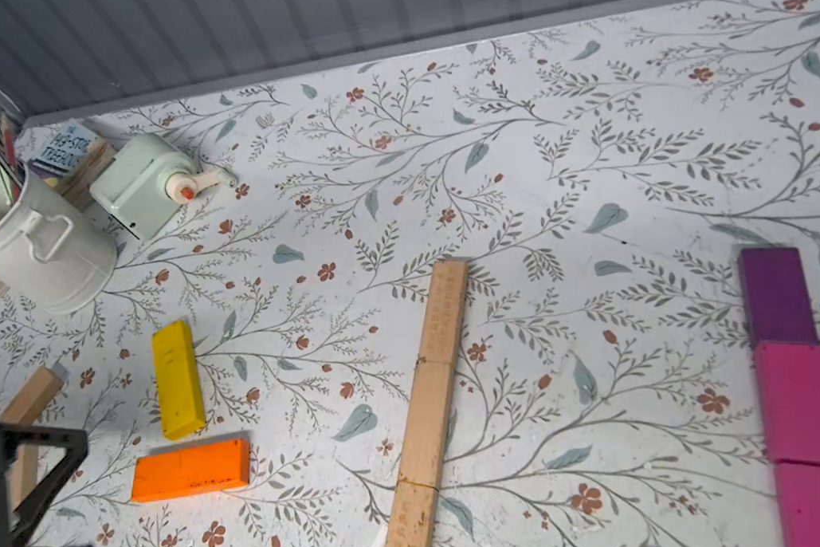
**Question:** For an arm entering from the left edge of the camera's view, which of the purple plank near (775, 294) or the orange plank near (190, 470) is first in line?
**Answer:** the orange plank

**Question:** If the photo is revealed on screen with an upward wipe, which of the orange plank near (190, 470) or the purple plank near (775, 294) shows up first?
**Answer:** the orange plank

**Question:** In which direction, rightward or leftward from the camera, would a sideways sweep of the purple plank near (775, 294) bring it into contact with the orange plank near (190, 470)?
**Answer:** leftward

**Question:** A scan reads the image's pixels row by row starting from the top. Which does it reach first, the purple plank near (775, 294) or the orange plank near (190, 470)?
**Answer:** the purple plank

